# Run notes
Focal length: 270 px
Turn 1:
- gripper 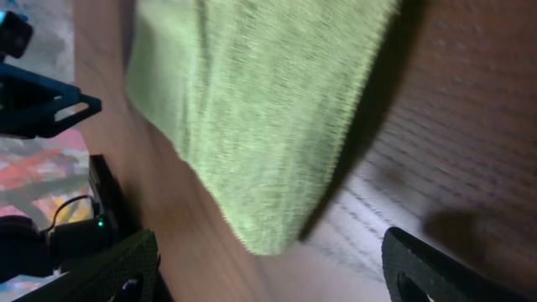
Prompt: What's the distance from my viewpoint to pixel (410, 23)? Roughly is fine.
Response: 10 centimeters

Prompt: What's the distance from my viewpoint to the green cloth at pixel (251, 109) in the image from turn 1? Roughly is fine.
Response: 17 centimeters

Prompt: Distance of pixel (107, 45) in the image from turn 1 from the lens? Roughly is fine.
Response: 43 centimeters

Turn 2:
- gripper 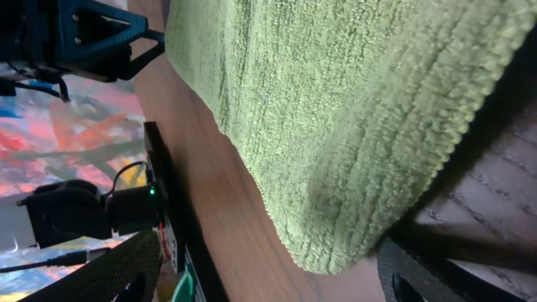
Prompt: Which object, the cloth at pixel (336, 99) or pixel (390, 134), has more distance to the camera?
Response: The cloth at pixel (336, 99)

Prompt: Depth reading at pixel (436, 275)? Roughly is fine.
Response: 6 centimeters

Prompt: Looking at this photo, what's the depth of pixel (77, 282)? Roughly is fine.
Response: 6 centimeters

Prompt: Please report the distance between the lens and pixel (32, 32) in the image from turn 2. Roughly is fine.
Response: 24 centimeters

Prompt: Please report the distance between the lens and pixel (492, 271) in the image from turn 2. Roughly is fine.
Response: 7 centimeters

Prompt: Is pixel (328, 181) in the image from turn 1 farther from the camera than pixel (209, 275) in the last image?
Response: No

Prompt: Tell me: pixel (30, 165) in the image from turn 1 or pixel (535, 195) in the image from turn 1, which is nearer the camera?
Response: Pixel (535, 195) in the image from turn 1

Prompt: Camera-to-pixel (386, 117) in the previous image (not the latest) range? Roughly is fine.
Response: 11 centimeters

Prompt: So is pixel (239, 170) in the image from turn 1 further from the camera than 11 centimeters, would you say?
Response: Yes

